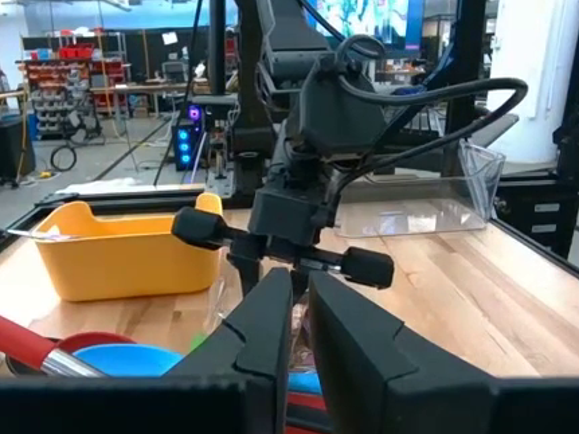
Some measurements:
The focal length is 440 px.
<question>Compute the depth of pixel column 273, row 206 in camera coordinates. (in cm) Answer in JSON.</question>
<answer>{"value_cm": 33.5}</answer>
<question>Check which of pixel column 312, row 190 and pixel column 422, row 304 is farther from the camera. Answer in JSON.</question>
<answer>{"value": "pixel column 422, row 304"}</answer>
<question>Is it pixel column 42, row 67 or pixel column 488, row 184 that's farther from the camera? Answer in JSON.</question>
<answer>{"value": "pixel column 42, row 67"}</answer>
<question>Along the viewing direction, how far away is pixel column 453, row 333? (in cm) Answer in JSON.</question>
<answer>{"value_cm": 45.5}</answer>
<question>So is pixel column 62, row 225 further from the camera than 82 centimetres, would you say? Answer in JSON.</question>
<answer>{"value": false}</answer>
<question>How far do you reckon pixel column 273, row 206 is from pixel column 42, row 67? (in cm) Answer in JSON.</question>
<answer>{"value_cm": 464.5}</answer>
